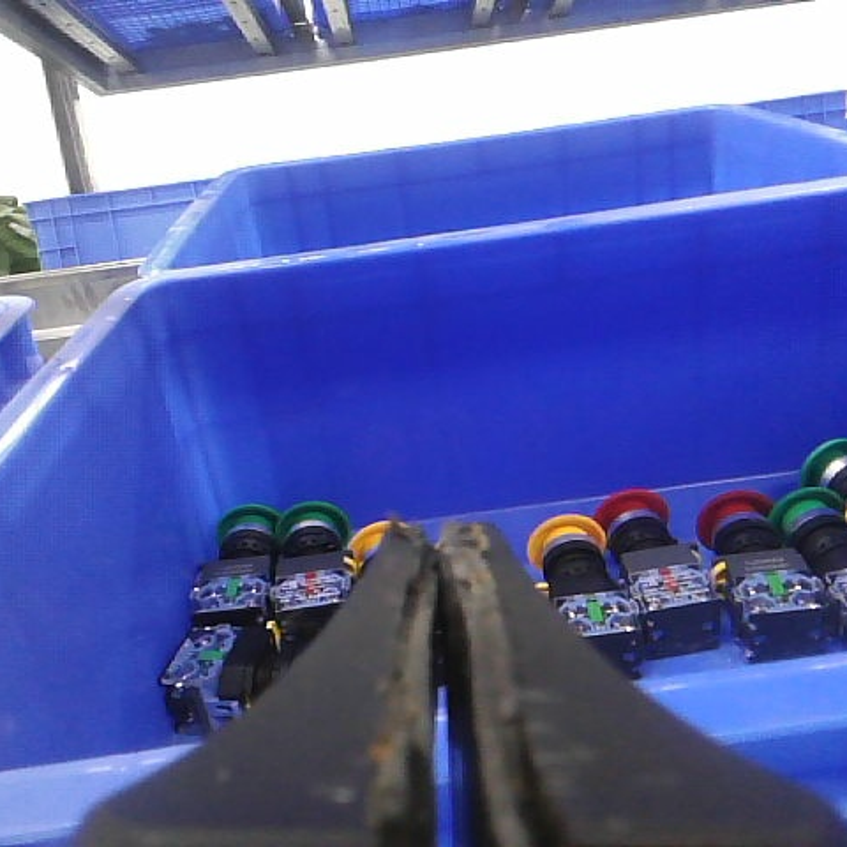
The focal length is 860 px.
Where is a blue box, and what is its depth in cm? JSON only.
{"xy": [306, 207], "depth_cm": 72.9}
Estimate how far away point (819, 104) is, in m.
1.463
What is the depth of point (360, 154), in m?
0.721
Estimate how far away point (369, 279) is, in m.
0.425
